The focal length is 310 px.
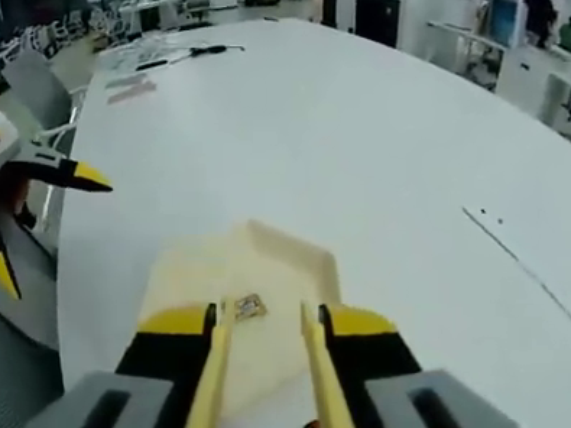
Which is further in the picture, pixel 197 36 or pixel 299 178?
pixel 197 36

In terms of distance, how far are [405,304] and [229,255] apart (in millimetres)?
213

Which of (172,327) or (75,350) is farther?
(75,350)

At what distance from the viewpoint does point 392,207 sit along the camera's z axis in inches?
16.81

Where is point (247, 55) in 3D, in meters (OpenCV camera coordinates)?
(-0.131, -0.558, 0.969)

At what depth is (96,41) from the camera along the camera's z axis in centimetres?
433.6

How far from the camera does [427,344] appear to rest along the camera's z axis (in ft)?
0.916

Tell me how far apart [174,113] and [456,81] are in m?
0.887

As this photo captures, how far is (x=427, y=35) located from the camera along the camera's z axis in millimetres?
2308

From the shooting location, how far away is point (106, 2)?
4.337 m

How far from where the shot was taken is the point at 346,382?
71 mm

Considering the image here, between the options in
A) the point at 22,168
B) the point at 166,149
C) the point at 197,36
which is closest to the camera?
the point at 22,168

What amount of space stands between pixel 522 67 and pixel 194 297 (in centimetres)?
235.7

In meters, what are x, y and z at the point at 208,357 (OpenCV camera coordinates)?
(-0.020, 0.040, 0.075)

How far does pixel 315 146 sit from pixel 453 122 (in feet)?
1.210

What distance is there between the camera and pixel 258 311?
0.999 feet

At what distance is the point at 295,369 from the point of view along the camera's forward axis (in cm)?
26.3
